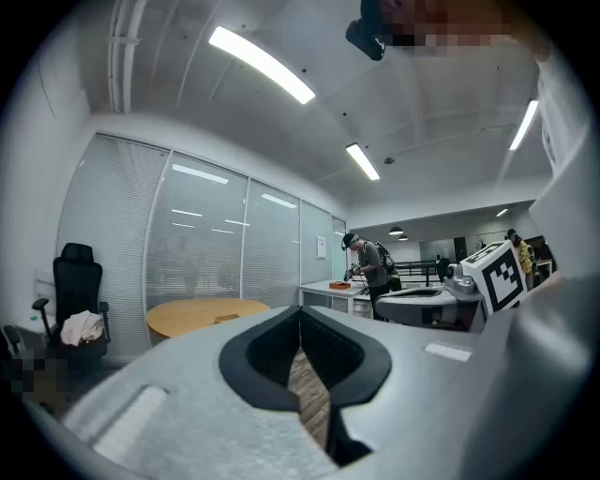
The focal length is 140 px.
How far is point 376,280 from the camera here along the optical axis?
76.13 inches

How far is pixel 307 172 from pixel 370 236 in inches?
155.07

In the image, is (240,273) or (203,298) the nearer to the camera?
(203,298)

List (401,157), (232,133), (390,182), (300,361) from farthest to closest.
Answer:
(390,182), (401,157), (232,133), (300,361)

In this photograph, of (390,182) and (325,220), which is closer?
(325,220)

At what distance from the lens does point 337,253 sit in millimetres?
3705

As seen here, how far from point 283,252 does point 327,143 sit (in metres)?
2.564

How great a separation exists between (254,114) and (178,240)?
2537mm

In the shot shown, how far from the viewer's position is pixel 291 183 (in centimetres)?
276.7

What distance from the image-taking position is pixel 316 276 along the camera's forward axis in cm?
288.6

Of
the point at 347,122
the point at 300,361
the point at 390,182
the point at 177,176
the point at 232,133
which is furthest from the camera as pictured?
the point at 390,182

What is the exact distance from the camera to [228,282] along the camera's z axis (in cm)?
162.1

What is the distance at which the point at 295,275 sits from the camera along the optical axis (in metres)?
2.466

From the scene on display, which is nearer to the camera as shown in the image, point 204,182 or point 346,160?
point 204,182

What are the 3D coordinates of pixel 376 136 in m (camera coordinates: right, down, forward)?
(1.632, -2.172, 2.427)

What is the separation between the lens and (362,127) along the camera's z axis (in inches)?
89.96

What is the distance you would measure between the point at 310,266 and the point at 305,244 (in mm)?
473

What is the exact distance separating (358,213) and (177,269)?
4728 mm

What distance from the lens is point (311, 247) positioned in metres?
2.914

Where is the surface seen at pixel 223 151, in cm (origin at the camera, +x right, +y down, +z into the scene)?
(-114.1, -129.1, 176.9)

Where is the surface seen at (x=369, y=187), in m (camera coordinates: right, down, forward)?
(2.313, -1.684, 4.268)

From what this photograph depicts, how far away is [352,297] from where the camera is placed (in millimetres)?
1745

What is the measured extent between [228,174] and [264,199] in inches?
26.62
